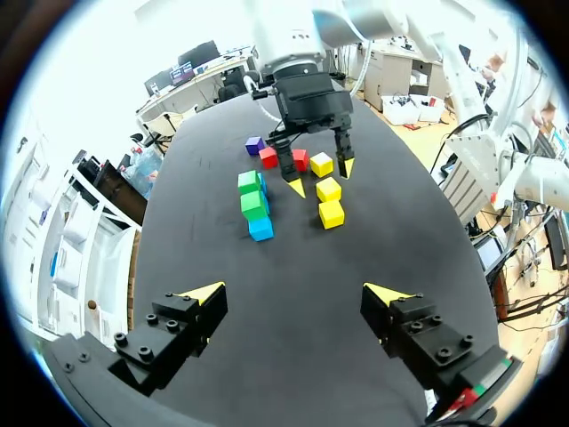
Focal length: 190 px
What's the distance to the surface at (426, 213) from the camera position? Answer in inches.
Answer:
I'd estimate 11 in.
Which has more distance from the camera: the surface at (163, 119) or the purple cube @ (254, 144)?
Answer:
My answer is the surface at (163, 119).
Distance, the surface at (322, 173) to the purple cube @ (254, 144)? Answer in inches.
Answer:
Best guess: 7 in.
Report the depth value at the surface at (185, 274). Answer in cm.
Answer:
The camera is 29 cm from the surface at (185, 274).
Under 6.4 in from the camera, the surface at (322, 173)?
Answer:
No.
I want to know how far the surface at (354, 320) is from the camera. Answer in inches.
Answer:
Maybe 8 in.
